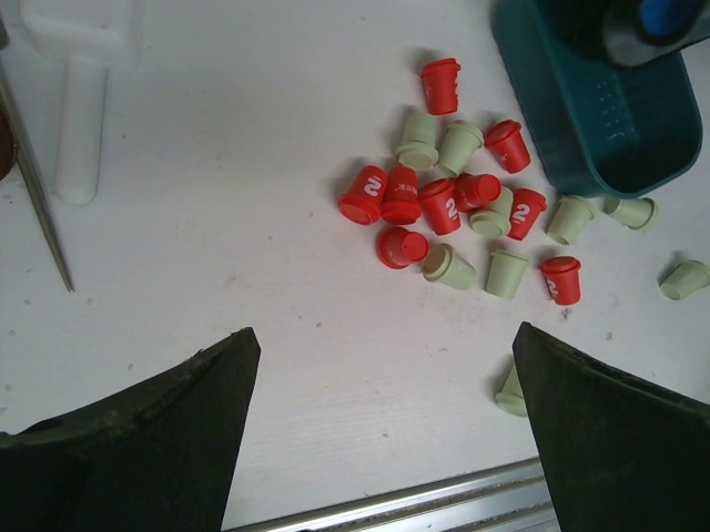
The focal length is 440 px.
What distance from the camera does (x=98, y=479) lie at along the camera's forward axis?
0.065 m

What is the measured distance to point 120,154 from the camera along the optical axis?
1.041 feet

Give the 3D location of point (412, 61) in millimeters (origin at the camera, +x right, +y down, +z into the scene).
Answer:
(53, -192, 401)

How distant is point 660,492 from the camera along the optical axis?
74 millimetres

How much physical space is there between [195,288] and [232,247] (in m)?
0.042

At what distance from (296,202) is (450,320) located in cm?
17.8

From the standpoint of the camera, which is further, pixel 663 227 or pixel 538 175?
pixel 663 227

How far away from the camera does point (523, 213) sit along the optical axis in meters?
0.407

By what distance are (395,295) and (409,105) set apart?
0.175m

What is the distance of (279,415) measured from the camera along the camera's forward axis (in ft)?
1.147

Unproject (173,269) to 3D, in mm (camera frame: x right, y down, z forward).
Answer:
(-137, 2, 327)

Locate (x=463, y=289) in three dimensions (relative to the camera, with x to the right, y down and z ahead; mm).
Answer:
(98, 20, 395)

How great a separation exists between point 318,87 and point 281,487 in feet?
1.094

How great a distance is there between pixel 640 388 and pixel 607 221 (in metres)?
0.460

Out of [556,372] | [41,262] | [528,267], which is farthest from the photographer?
[528,267]

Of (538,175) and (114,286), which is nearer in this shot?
(114,286)

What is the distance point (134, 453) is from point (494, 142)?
1.312 feet

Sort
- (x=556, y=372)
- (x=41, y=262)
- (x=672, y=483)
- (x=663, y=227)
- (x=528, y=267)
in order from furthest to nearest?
(x=663, y=227)
(x=528, y=267)
(x=41, y=262)
(x=556, y=372)
(x=672, y=483)

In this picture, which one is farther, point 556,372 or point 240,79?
point 240,79

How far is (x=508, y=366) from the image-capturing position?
0.425m

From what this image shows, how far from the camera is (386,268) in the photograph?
38.5cm

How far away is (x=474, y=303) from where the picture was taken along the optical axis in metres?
0.415

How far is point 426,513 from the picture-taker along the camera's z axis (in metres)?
0.389
